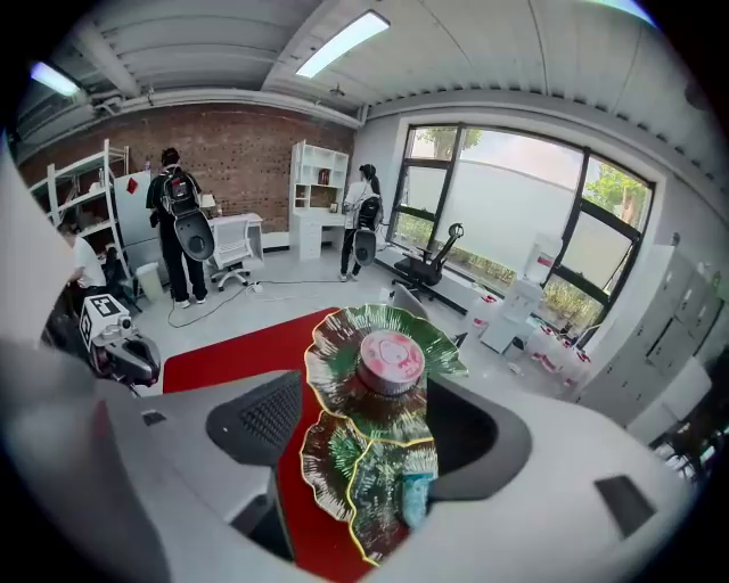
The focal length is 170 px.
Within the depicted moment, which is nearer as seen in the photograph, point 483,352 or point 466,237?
point 483,352

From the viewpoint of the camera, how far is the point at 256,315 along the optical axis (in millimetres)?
1626

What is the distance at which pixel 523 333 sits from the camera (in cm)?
151.5

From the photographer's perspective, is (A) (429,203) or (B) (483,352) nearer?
(B) (483,352)

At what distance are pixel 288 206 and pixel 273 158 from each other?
89.5 cm

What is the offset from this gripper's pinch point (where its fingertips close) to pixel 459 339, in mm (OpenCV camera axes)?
(582, 234, 838)

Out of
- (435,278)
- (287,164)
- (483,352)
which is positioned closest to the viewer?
(483,352)

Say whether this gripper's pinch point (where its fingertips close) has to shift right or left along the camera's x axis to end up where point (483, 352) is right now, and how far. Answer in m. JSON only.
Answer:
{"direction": "right", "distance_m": 1.351}

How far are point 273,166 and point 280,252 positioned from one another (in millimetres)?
1559

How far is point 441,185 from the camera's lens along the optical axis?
91.36 inches

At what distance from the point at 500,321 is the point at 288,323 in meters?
2.045

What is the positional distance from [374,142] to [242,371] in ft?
12.383

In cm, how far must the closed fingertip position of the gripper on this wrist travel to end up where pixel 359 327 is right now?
10.5

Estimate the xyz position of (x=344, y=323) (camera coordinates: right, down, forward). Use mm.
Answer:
(-24, 39, 211)

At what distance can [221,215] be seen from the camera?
2.122 metres

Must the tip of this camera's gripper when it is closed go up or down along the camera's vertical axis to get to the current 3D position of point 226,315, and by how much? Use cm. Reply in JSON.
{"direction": "down", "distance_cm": 19.5}

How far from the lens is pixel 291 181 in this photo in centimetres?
261.0

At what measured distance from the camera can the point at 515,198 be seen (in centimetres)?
162.4

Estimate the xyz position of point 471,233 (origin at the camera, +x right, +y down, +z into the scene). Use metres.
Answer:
(1.556, -0.850, 2.212)

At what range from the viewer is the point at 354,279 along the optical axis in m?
2.636

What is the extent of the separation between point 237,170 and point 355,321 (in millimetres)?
3341

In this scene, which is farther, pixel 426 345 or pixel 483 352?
pixel 483 352

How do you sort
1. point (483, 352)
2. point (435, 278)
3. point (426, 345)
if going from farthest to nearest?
point (435, 278) > point (483, 352) > point (426, 345)

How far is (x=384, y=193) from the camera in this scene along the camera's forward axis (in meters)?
2.807

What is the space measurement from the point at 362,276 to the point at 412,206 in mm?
1540

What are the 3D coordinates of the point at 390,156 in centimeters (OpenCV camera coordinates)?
(44.7, -232.6, 249.5)

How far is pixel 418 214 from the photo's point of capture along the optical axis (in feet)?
9.059
